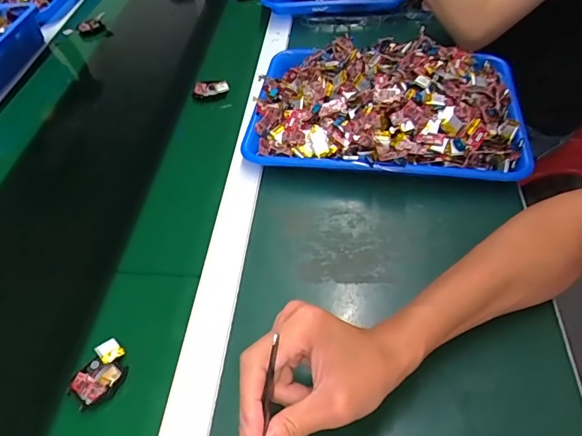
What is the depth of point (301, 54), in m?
0.548
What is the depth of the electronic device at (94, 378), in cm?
40.6
